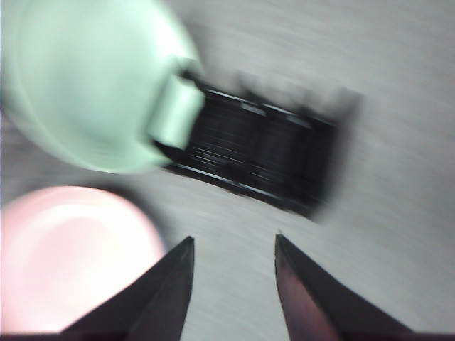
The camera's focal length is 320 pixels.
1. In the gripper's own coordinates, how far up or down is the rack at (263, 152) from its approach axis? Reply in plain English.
The TCP, moving up or down in the gripper's frame to center on the rack at (263, 152), needs to go 0.043 meters down.
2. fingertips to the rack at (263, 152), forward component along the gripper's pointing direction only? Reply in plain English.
Ignoring sideways offset, the rack at (263, 152) is ahead of the fingertips along the approach axis by 0.245 meters.
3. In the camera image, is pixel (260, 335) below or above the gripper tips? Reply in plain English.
In the camera image, pixel (260, 335) is below the gripper tips.
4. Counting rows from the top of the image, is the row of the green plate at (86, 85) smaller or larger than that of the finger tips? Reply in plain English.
The row number is smaller for the green plate at (86, 85).
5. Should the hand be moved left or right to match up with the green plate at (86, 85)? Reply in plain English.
Compared with the jaws, the green plate at (86, 85) is off to the left.
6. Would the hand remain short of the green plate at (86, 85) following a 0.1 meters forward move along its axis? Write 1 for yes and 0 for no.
1
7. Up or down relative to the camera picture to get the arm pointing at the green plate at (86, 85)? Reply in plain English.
To be aimed dead at the green plate at (86, 85), I should move in my camera view up.
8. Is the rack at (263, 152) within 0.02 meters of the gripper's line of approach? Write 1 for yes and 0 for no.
0
